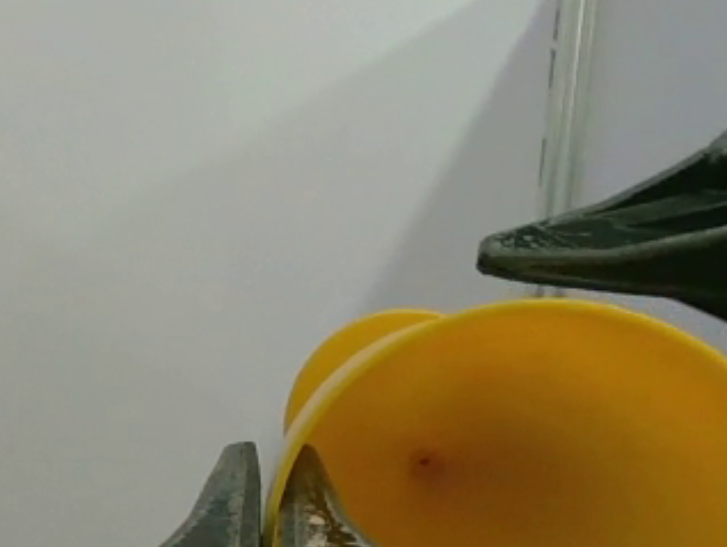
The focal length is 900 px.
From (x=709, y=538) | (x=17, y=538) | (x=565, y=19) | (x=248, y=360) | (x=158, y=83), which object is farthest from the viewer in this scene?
(x=565, y=19)

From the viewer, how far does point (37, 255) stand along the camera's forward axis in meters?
0.60

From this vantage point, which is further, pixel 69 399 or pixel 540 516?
pixel 69 399

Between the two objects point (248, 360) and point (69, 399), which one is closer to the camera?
point (69, 399)

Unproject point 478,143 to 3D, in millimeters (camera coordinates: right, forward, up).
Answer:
(114, 923, 129)

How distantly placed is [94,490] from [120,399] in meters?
0.07

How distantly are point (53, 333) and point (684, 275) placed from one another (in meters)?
0.50

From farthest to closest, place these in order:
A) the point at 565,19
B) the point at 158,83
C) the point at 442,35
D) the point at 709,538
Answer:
the point at 565,19
the point at 442,35
the point at 158,83
the point at 709,538

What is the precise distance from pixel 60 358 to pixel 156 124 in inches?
7.41

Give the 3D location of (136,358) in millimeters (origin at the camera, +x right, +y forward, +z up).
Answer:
(-169, 650, -63)

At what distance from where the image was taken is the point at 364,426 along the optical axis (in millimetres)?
185

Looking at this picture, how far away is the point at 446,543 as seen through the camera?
197 mm

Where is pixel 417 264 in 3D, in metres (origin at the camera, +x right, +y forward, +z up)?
(0.049, 0.859, 0.007)

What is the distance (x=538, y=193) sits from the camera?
994 millimetres

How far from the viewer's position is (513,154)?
37.92 inches

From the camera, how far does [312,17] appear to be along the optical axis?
0.77m

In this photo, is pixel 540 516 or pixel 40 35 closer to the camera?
pixel 540 516

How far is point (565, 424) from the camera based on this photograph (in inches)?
6.95

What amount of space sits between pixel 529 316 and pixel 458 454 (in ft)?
0.18

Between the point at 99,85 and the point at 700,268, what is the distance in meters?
0.53

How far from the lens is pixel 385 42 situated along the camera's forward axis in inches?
32.79

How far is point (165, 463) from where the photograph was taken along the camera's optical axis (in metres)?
0.66

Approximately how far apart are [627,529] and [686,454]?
22 mm
